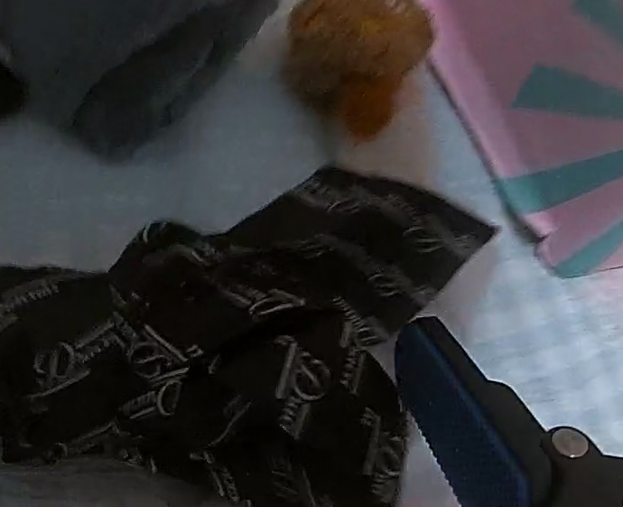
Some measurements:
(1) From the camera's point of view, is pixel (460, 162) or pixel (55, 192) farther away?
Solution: pixel (460, 162)
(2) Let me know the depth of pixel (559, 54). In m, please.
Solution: 0.163
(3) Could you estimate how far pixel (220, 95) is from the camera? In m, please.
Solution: 0.187
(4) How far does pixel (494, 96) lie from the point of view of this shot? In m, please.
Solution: 0.200
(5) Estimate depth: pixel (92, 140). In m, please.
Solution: 0.156
